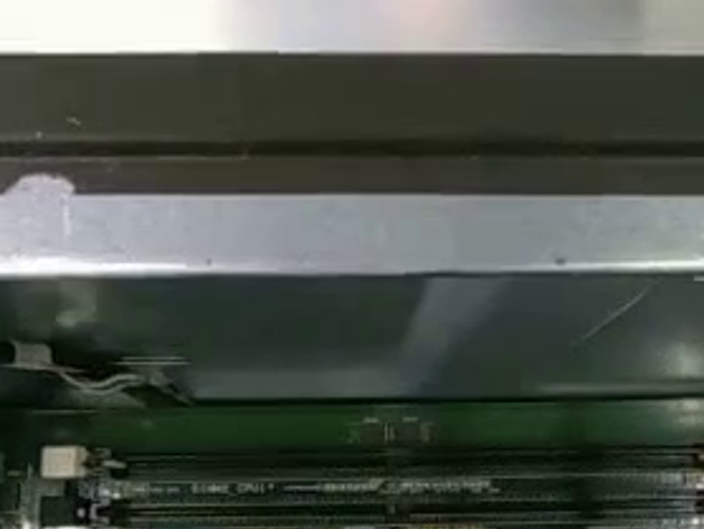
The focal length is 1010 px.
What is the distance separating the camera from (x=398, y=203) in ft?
0.269

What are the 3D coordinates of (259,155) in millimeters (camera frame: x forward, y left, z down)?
(82, 8, -9)

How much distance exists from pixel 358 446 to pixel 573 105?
153 millimetres

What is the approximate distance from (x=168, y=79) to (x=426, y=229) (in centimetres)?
2.4

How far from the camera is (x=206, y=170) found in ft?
0.270

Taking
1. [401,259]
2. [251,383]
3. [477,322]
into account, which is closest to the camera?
[401,259]

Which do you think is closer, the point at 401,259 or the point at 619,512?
the point at 401,259

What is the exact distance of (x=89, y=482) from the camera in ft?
0.690

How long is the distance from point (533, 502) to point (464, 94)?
0.158 m

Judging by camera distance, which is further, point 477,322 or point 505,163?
point 477,322

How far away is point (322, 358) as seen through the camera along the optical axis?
0.188 metres

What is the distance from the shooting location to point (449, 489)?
0.223 metres

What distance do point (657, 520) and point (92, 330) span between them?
0.131 metres

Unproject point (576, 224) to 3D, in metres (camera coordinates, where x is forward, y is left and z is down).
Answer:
(0.082, -0.018, -0.003)

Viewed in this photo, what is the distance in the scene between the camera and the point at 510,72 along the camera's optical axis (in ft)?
0.275

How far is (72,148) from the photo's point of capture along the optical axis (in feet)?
0.268

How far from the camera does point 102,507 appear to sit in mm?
210

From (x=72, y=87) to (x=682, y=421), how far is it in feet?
0.599

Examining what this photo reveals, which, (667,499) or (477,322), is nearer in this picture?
(477,322)

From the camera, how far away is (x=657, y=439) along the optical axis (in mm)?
226

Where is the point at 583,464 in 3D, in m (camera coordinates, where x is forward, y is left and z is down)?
(0.225, -0.052, 0.045)

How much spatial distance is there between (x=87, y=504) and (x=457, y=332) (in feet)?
0.300

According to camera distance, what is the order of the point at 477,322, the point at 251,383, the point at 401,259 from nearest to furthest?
the point at 401,259 < the point at 477,322 < the point at 251,383
